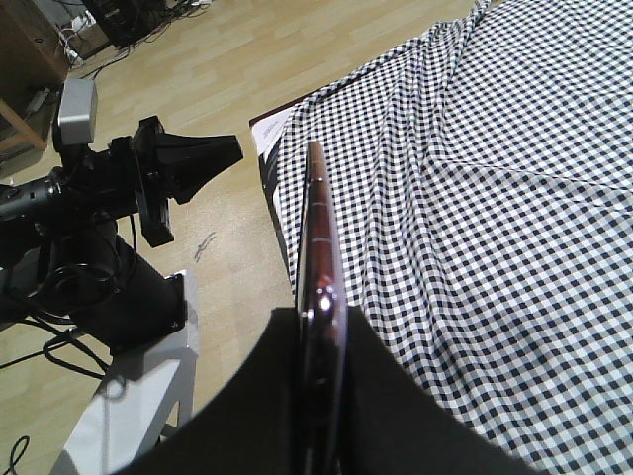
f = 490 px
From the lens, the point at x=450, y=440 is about 6.5 centimeters away.
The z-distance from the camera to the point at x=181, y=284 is 58.3 centimeters.
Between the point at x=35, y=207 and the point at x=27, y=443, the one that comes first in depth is the point at x=35, y=207.
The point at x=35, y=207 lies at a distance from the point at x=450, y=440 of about 42.8 centimeters.
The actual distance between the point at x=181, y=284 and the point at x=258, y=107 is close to 180.2 centimeters.
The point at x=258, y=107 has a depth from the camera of 227.5 centimeters.
